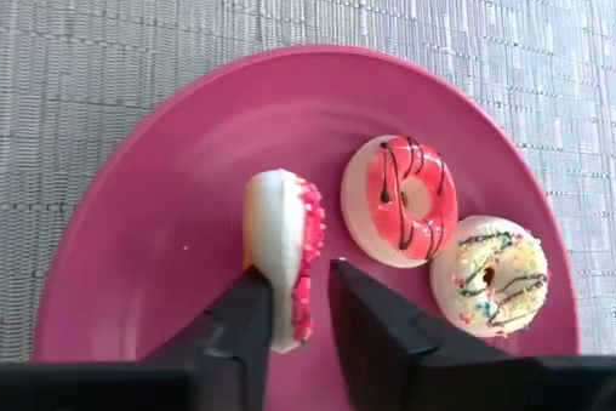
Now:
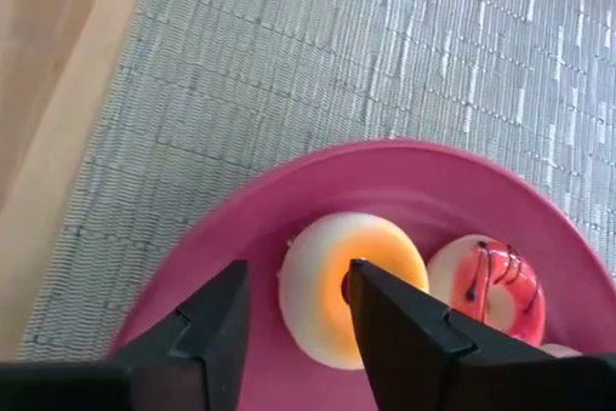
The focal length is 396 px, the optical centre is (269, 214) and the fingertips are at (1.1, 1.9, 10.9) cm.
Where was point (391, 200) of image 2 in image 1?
[301, 112]
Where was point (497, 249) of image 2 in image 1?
[400, 144]
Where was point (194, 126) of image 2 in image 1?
[82, 76]
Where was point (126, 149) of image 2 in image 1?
[12, 113]
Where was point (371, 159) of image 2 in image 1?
[270, 73]
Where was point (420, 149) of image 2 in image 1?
[319, 53]
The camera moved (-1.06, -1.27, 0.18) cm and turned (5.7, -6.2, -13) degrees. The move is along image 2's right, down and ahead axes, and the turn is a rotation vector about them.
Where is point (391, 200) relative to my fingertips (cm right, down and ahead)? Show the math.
Same point in image 1: (301, 112)
Lens distortion: small
Corrected for the turn = (301, 112) rotated by (-5.7, 6.2, 13) degrees = (361, 166)
Shift in y = 166 − 200 = -34 px
Pixels from centre = 166 − 214 = -48 px
Depth = (focal length × move down − pixels from centre × move ahead) / shift = (396 × (-1.27) − (-48) × 0.18) / (-34) = (-502.92 − (-8.64)) / (-34) = -494.28 / (-34) = 14.5 cm
Right of the camera = (x − centre x) × depth / focal length = (391 − 269) × 14.5 / 396 = 4.5 cm
Down from the camera = (y − centre y) × depth / focal length = (200 − 214) × 14.5 / 396 = -0.5 cm
Offset = (right, down, depth) − fingertips = (4.5, -0.5, 14.5) − (1.1, 1.9, 10.9) = (3.4, -2.4, 3.6) cm
Is that point where the fingertips would close? no
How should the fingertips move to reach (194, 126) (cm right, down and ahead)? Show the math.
Same point in image 1: (82, 76)
Lens distortion: small
Corrected for the turn = (82, 76) rotated by (-5.7, 6.2, 13) degrees = (165, 92)
Shift in y = 92 − 126 = -34 px
Pixels from centre = 92 − 214 = -122 px
Depth = (focal length × move down − pixels from centre × move ahead) / shift = (396 × (-1.27) − (-122) × 0.18) / (-34) = (-502.92 − (-21.96)) / (-34) = -480.96 / (-34) = 14.1 cm
Right of the camera = (x − centre x) × depth / focal length = (194 − 269) × 14.1 / 396 = -2.7 cm
Down from the camera = (y − centre y) × depth / focal length = (126 − 214) × 14.1 / 396 = -3.1 cm
Offset = (right, down, depth) − fingertips = (-2.7, -3.1, 14.1) − (1.1, 1.9, 10.9) = (-3.8, -5.0, 3.2) cm
Is that point where the fingertips would close? no
